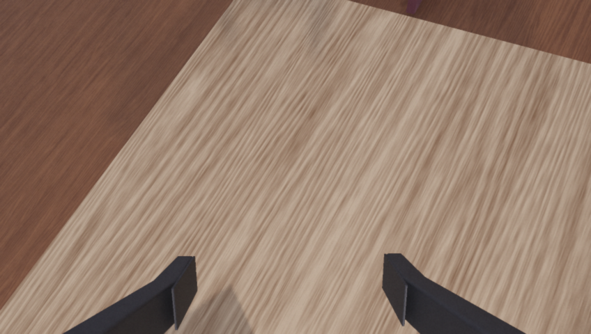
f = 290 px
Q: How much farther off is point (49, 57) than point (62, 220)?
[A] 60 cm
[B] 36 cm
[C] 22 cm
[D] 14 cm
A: B
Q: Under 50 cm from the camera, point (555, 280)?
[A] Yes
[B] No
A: A
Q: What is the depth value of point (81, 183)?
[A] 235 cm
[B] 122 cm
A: B
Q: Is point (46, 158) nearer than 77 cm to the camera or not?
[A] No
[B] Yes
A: A
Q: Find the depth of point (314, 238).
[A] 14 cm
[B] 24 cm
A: B
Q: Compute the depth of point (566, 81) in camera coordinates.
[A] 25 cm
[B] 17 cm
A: A
